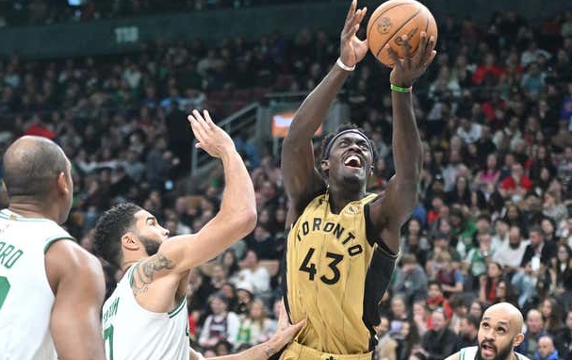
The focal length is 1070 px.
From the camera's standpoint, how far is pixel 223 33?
22.9 meters

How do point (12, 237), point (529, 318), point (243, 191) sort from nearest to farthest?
point (12, 237)
point (243, 191)
point (529, 318)

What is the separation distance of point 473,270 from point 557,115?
4.18 m

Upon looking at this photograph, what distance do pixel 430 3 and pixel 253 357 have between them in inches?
620

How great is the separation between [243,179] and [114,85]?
18142mm

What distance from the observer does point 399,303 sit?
11876 mm

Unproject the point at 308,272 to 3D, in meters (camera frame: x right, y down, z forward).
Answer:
(0.12, 0.48, 5.58)

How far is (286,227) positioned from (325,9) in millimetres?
16086

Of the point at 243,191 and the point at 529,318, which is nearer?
the point at 243,191

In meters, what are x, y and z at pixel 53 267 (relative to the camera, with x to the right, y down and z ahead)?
(-0.84, 0.31, 3.86)

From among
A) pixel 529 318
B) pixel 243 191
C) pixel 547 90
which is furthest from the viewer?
pixel 547 90

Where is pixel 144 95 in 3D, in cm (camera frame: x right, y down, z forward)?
(-286, -171, 2172)

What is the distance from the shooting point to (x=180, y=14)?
2334 centimetres

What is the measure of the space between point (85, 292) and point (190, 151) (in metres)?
16.2

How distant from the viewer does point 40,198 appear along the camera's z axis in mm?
3988

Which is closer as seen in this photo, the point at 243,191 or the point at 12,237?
the point at 12,237

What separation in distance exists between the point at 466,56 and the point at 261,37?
568cm

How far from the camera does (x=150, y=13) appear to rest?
23.7 meters

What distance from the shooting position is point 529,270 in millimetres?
12001

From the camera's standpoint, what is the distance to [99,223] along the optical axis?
211 inches

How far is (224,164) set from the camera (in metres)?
4.77

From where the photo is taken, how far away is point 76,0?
25309 millimetres
